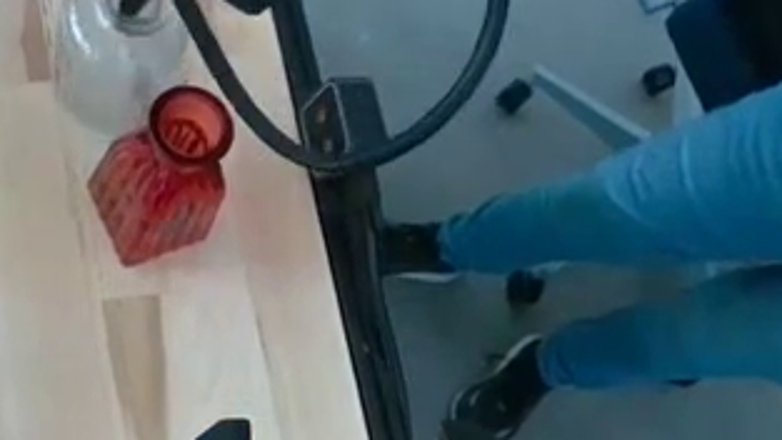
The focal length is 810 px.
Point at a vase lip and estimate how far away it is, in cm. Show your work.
Pixel: (188, 118)
Opposite edges: (148, 126), (233, 126)
Size in the image = 233 - 148 = 85 px
True size ≈ 3.6 cm
Distance = focal length × true size / size in the image = 810 × 3.6 / 85 = 34.3 cm
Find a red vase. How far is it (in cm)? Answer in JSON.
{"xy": [156, 186], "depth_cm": 38.0}
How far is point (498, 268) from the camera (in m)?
1.256
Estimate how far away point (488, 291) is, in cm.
149.4
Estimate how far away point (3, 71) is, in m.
0.437
